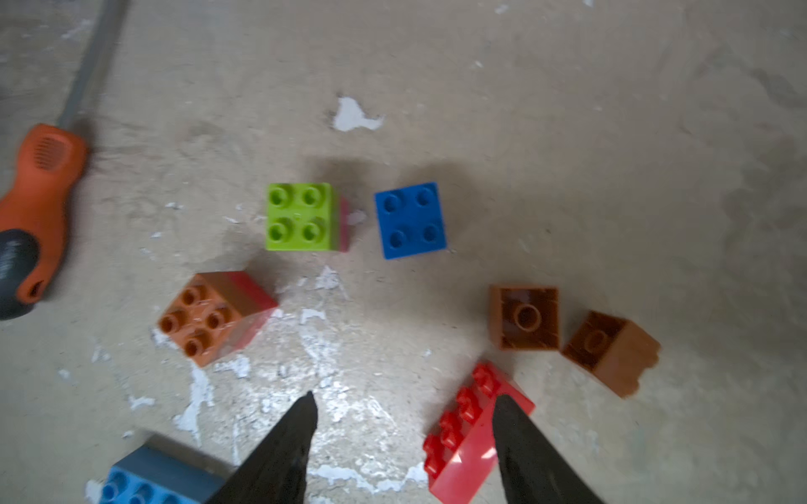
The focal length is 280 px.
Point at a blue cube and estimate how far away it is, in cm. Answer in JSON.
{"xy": [411, 221], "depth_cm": 13.8}
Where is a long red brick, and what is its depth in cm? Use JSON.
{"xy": [463, 462], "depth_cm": 14.0}
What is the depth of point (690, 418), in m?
0.166
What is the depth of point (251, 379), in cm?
17.6
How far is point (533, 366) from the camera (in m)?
0.171
